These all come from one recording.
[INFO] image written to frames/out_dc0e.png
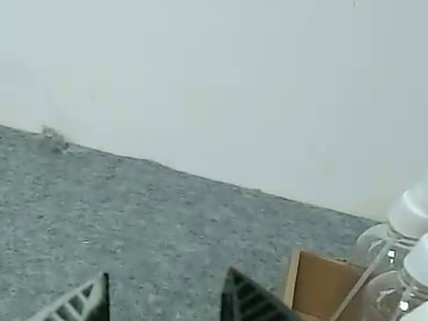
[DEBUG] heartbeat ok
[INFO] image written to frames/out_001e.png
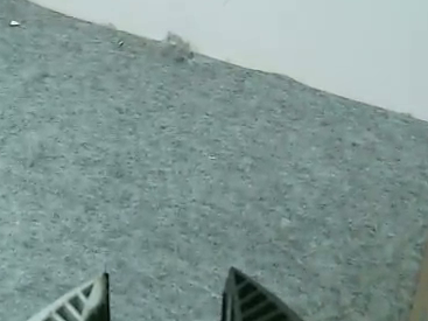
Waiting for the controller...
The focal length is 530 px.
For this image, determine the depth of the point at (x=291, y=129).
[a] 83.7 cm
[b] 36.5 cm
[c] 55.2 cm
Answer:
[b]
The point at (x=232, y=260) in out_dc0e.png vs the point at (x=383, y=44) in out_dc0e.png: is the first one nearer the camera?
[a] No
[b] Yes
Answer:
[b]
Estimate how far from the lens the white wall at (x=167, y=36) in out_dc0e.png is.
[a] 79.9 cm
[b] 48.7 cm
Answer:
[b]
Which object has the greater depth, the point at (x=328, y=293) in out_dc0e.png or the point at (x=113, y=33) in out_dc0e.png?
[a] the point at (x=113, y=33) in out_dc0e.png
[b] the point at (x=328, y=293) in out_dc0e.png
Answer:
[a]
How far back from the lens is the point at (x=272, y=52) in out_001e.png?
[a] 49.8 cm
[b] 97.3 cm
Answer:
[a]
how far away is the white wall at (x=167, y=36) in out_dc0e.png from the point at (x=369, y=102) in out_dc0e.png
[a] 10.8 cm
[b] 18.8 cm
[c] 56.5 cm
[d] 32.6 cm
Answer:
[b]
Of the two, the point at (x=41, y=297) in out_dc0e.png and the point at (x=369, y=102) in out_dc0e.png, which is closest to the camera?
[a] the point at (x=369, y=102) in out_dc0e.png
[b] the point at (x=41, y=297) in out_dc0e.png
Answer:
[b]
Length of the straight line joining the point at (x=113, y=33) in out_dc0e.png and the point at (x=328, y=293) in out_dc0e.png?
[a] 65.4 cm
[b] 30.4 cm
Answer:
[b]
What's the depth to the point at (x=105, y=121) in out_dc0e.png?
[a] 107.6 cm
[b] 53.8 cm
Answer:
[b]
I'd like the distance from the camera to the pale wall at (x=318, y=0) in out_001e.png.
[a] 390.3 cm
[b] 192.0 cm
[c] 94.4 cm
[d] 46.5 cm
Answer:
[d]
